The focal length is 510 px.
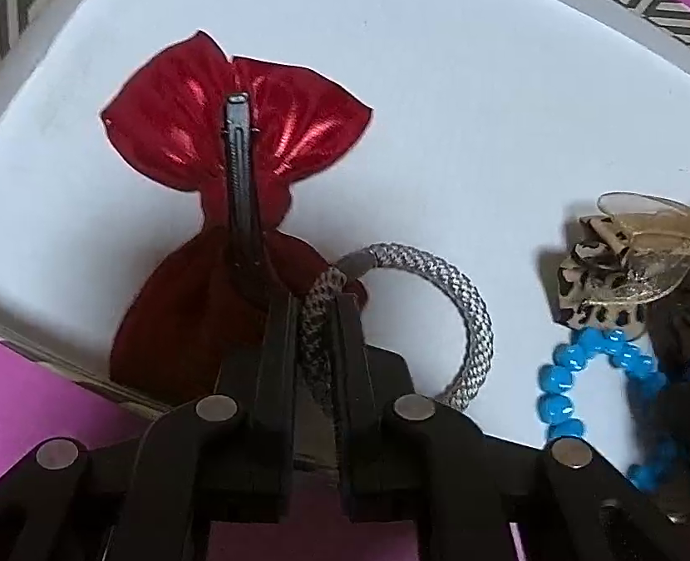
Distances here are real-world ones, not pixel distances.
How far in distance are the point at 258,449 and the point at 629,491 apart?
58mm

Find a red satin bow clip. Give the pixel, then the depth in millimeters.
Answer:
[183, 136], 139 millimeters

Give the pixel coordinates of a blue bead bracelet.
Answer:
(565, 373)

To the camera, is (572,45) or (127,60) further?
(572,45)

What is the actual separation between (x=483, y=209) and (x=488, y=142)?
28 mm

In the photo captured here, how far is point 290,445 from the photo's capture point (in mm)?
80

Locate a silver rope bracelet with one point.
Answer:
(470, 311)

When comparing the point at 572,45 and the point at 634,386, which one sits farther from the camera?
the point at 572,45

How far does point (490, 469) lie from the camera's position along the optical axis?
7.2 centimetres

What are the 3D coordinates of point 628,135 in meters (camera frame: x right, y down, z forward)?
(0.128, -0.059, 0.197)

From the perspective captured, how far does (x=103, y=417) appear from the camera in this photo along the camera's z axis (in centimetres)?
12.9

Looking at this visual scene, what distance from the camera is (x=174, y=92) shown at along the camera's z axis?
14.0 centimetres

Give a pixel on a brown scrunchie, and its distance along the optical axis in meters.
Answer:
[648,261], 0.142 meters

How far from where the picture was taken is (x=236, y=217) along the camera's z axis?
132 mm

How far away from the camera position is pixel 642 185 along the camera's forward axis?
191mm

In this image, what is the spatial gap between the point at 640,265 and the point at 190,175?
0.140 metres

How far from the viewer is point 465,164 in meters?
0.173

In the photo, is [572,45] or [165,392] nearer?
[165,392]

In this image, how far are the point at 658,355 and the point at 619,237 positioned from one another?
0.186 ft

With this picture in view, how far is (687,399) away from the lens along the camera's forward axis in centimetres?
13.5

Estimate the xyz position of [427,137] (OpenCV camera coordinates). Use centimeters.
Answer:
(2.9, -4.9, 17.3)
